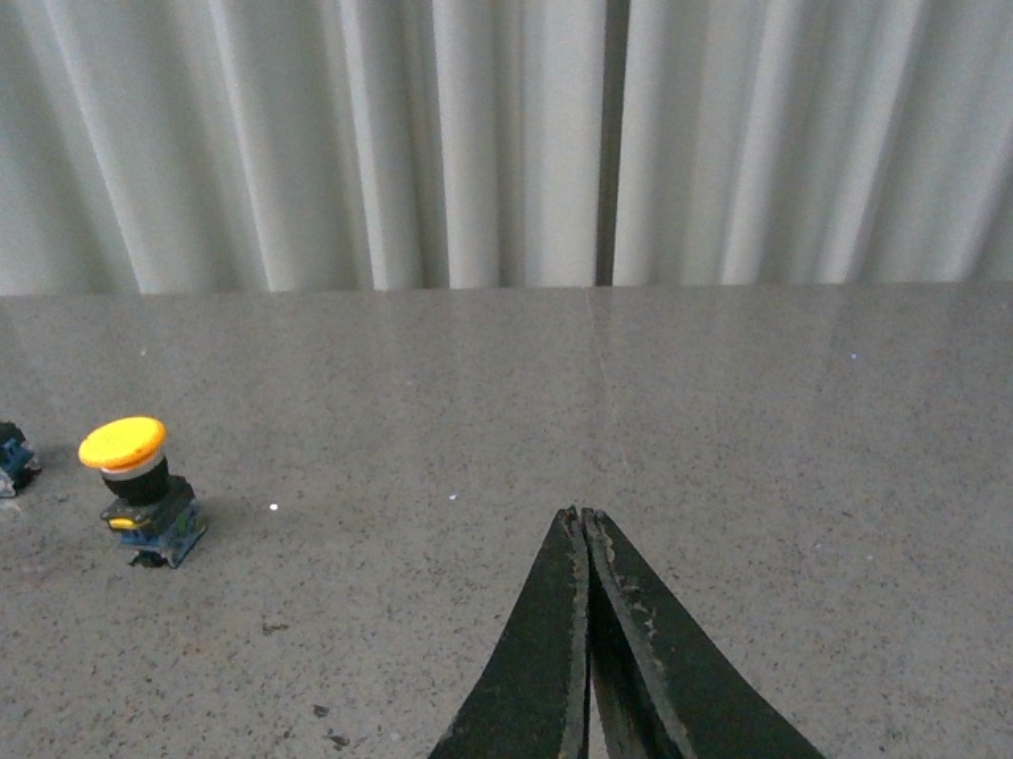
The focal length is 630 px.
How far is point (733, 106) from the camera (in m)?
0.620
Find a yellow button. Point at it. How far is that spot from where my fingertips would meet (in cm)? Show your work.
Where the fingertips would meet: pixel (556, 528), depth ~ 10.0 cm
Yellow button: pixel (124, 443), depth ~ 30.8 cm
Forward = object depth - fingertip depth = 30.8 - 10.0 = 20.8 cm
Right of the fingertips ~ -19.7 cm
Down from the fingertips ~ 0.5 cm
Total distance = sqrt(forward**2 + right**2 + down**2) = sqrt(20.8**2 + (-19.7)**2 + 0.5**2) = 28.7 cm
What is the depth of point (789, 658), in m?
0.288
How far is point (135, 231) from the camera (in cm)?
66.5
